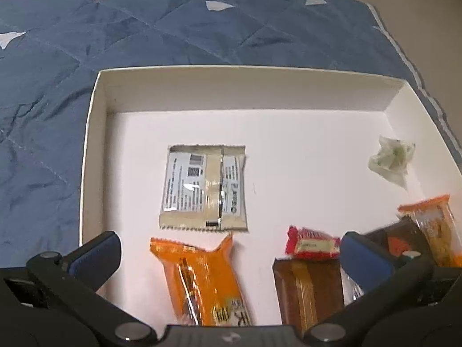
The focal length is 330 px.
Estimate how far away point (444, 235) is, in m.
0.253
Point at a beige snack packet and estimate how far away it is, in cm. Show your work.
Pixel: (202, 197)
Endpoints: (164, 188), (243, 188)
Size in pixels = 243 − 164 = 79 px
Actual size ≈ 6.5 cm
Depth = focal length × actual size / size in pixels = 330 × 6.5 / 79 = 27.2 cm
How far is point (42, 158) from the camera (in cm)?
25.7
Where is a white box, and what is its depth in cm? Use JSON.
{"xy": [309, 128], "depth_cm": 32.8}
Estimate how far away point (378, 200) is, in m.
0.295
